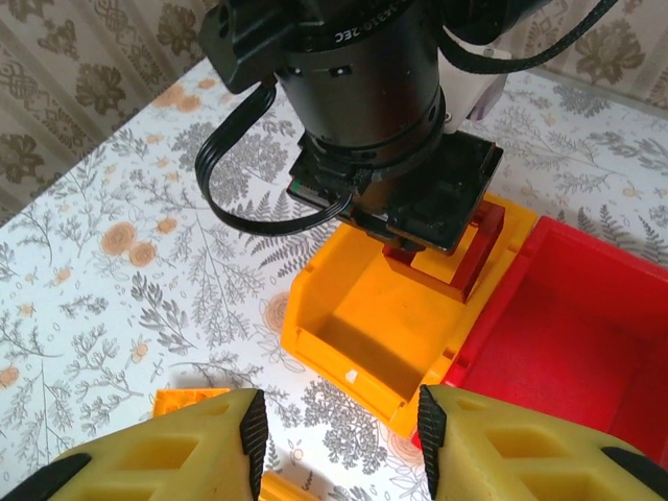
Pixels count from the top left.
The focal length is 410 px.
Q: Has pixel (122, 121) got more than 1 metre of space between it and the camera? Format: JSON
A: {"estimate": false}
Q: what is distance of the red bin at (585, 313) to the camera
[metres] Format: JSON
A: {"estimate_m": 0.324}
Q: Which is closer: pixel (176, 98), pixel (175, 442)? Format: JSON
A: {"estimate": "pixel (175, 442)"}
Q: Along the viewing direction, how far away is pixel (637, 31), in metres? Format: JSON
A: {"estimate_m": 0.395}
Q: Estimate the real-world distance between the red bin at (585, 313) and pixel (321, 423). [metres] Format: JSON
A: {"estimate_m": 0.228}
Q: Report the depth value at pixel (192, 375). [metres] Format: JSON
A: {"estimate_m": 0.355}
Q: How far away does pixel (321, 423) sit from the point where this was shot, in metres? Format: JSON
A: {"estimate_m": 0.320}
